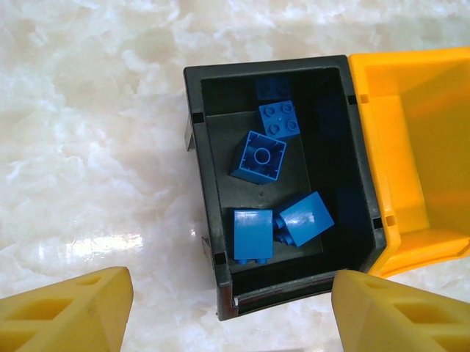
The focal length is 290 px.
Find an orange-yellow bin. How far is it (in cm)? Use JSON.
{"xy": [413, 93], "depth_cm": 28.6}
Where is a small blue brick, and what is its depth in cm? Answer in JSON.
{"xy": [277, 115], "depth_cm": 25.5}
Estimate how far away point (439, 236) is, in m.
0.26
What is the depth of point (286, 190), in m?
0.27
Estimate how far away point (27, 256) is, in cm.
22.8
